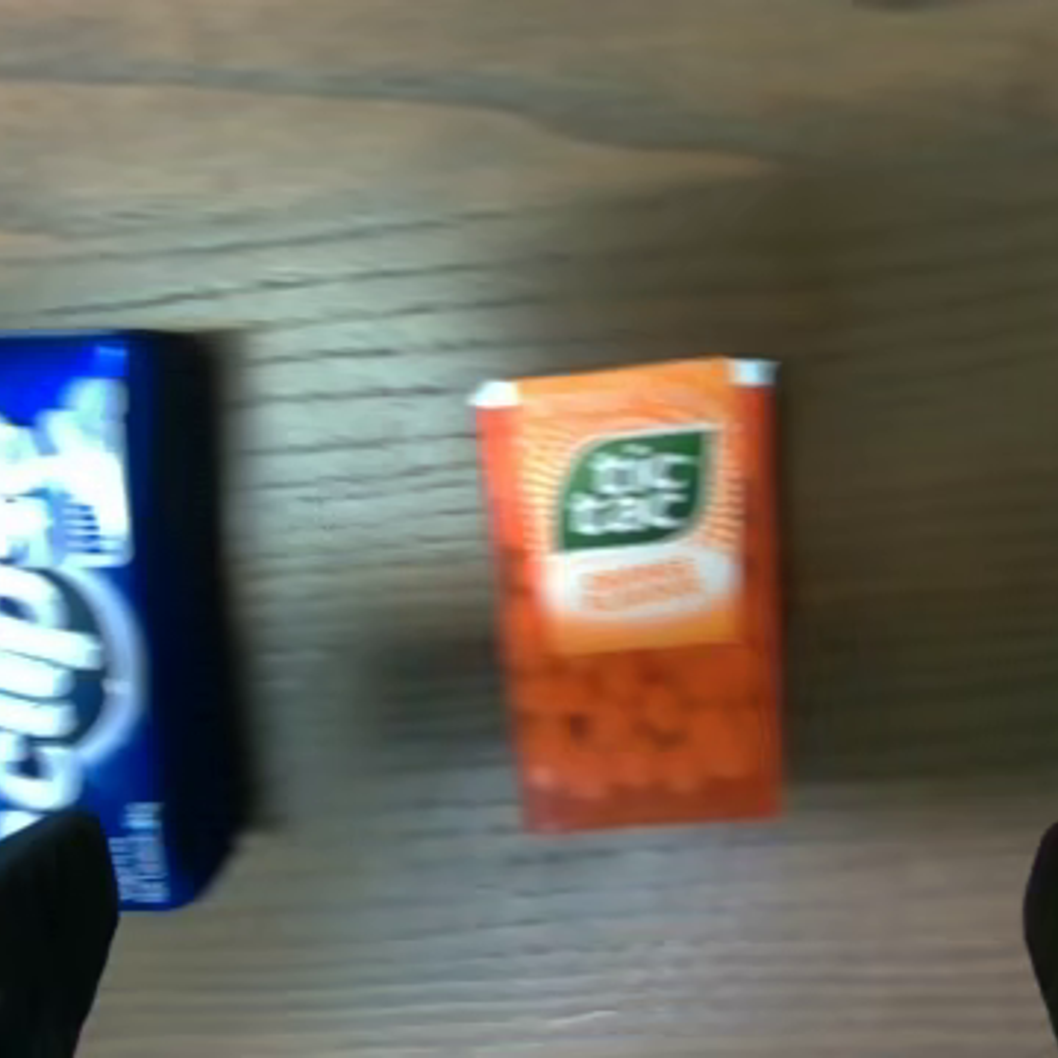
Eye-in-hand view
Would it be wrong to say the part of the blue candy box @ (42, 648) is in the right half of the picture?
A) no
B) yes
B
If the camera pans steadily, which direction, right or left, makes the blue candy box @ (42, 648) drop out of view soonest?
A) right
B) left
A
